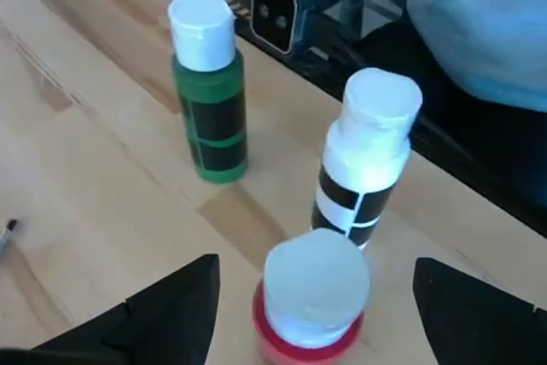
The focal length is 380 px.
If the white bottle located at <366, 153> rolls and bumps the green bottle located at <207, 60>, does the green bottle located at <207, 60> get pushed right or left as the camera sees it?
Left.
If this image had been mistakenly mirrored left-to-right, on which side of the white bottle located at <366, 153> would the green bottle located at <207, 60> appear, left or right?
Right.
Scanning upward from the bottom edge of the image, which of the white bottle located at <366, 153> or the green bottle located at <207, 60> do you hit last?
The green bottle.
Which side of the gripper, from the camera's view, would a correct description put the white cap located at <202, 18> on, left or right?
Left.
